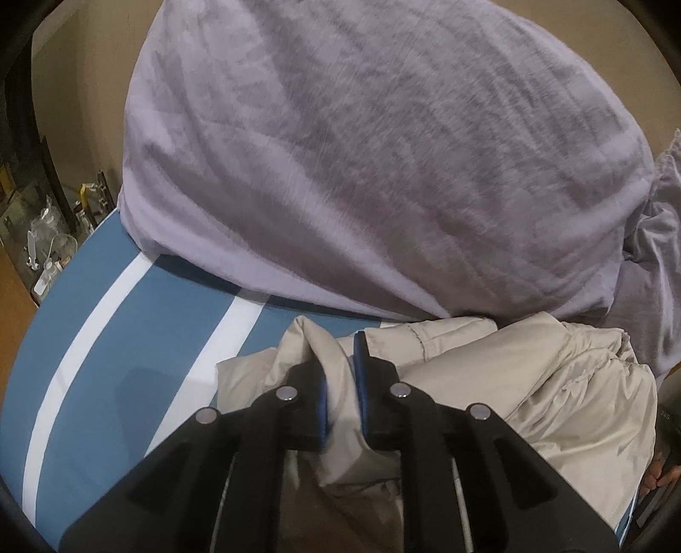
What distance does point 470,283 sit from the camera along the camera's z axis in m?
0.20

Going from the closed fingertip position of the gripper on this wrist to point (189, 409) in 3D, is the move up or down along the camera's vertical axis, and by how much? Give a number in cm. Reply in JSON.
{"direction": "down", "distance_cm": 6.8}

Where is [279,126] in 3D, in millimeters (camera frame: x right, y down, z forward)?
(-38, -97, 144)

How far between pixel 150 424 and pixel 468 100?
320mm

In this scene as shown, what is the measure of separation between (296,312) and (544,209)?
228mm

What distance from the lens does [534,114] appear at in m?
0.11

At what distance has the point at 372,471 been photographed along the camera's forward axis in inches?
2.79

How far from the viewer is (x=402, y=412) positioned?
0.07 m

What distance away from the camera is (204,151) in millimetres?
159

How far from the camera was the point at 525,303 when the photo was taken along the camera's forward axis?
203 mm

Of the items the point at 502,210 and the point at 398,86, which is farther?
the point at 502,210

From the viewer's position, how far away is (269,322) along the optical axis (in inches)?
8.70

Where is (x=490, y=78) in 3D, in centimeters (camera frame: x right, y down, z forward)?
(9.4, -12.4, 10.6)

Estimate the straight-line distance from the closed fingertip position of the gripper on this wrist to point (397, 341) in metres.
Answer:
0.07

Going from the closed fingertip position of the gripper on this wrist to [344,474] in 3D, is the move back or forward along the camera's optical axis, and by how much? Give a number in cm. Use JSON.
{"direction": "back", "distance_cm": 6.0}

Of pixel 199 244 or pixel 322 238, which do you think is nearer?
pixel 322 238

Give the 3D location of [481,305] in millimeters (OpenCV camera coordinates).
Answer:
(131, 26, 214)

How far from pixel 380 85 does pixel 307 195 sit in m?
0.09

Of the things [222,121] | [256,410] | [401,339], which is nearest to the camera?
[256,410]

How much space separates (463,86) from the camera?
11.4cm

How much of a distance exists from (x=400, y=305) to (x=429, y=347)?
4.9 centimetres

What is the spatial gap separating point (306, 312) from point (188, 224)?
0.442ft

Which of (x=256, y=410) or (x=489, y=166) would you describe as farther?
(x=489, y=166)

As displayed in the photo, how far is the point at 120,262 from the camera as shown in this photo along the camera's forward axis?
0.21 meters

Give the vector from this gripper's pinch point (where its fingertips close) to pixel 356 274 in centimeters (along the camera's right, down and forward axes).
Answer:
(1.4, -3.7, 7.4)

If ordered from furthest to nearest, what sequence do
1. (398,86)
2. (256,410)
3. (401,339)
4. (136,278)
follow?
1. (136,278)
2. (401,339)
3. (398,86)
4. (256,410)

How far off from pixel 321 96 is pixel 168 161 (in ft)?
0.46
